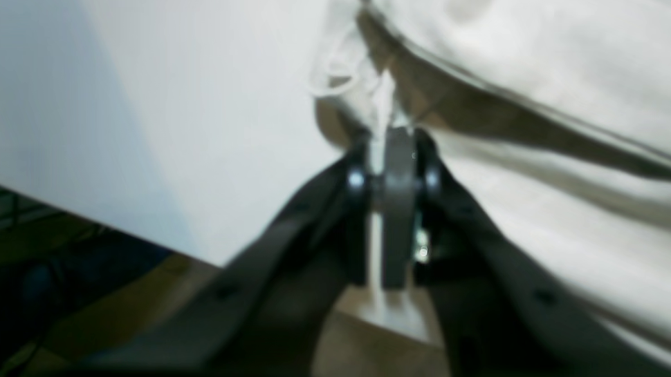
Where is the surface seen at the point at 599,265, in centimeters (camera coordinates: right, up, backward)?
(7.9, -2.3, -10.4)

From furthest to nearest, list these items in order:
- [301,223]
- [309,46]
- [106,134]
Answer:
[106,134] > [309,46] > [301,223]

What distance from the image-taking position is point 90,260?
73.9cm

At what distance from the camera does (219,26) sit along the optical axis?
13.6 centimetres

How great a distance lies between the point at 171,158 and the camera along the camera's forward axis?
15.8 centimetres

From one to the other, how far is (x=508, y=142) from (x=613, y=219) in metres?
0.04

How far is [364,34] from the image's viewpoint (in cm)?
11.4

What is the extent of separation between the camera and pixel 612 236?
4.03 inches

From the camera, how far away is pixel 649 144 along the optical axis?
0.296 ft

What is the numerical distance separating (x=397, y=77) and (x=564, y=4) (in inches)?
1.95

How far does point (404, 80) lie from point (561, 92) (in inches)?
1.73

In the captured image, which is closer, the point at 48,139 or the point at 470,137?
the point at 470,137

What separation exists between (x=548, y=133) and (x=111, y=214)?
0.587 ft

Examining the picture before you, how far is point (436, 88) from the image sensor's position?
0.344 feet

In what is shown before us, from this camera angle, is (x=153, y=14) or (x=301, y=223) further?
(x=153, y=14)

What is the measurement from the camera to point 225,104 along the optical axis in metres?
0.14

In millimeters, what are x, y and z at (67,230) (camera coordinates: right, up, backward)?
(-693, -110, -1080)

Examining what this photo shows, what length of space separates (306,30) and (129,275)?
809mm

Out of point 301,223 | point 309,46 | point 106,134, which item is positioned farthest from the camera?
point 106,134

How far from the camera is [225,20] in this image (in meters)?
0.13

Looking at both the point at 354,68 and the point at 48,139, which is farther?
the point at 48,139

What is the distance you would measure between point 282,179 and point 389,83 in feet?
0.18

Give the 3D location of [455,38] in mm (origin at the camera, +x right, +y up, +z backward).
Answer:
(34, 42, -100)
